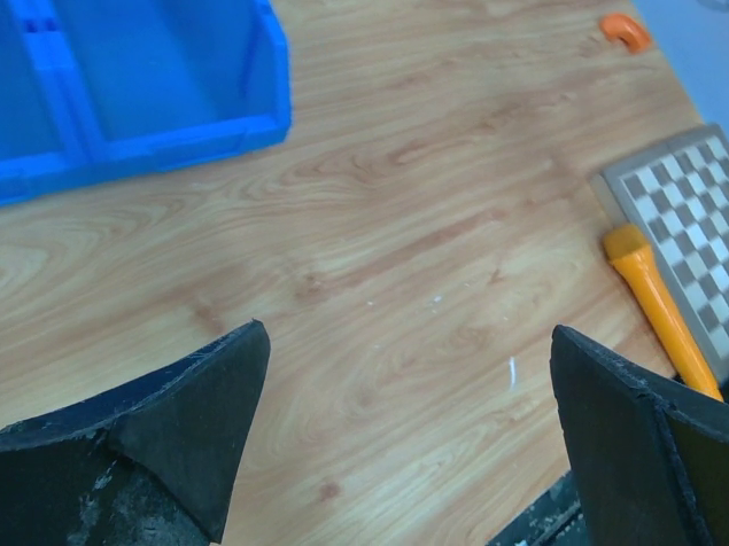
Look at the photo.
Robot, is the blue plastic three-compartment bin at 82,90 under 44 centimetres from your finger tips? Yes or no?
yes
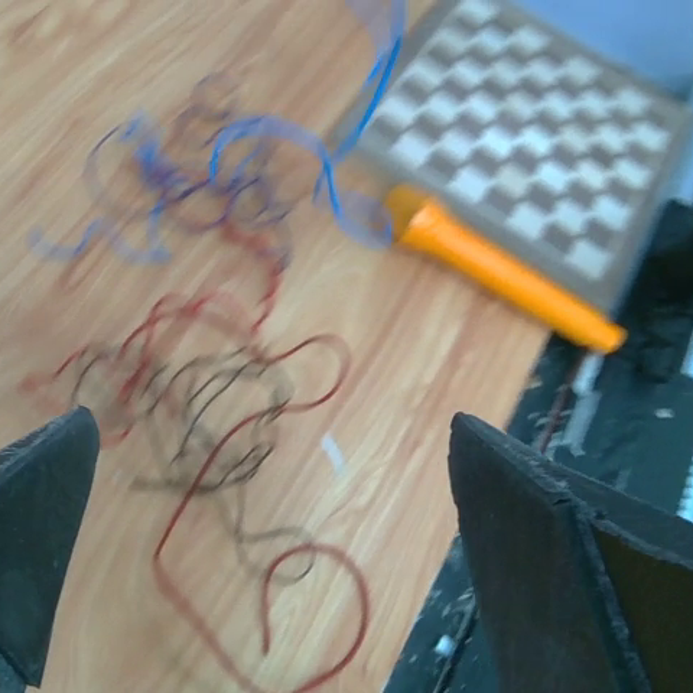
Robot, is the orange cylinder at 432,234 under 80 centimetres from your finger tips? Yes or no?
yes
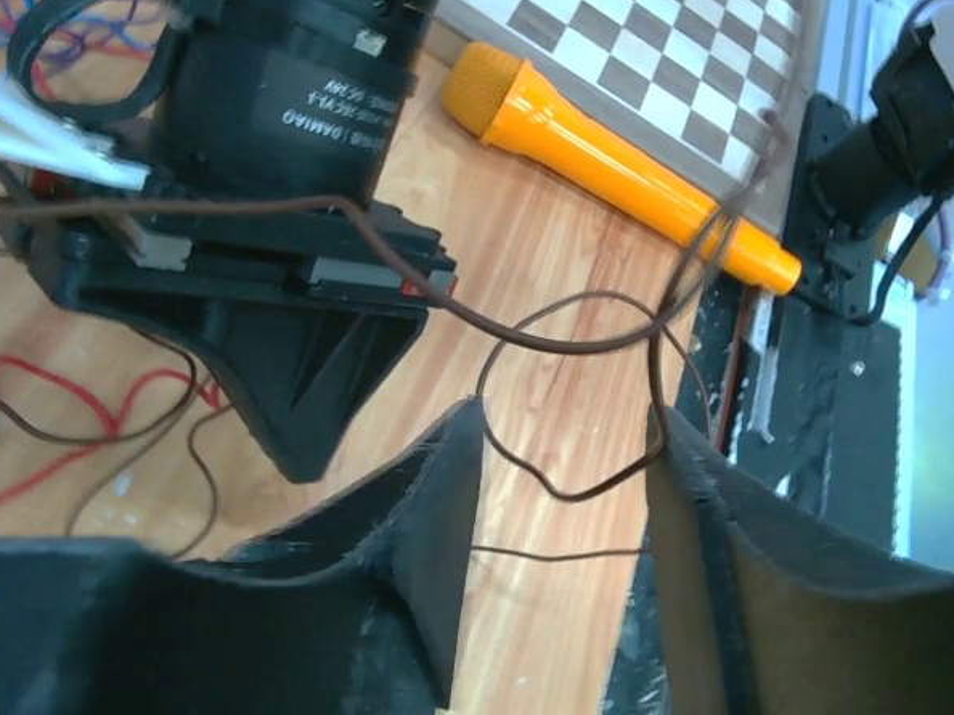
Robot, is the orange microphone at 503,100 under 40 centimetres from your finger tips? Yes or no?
yes
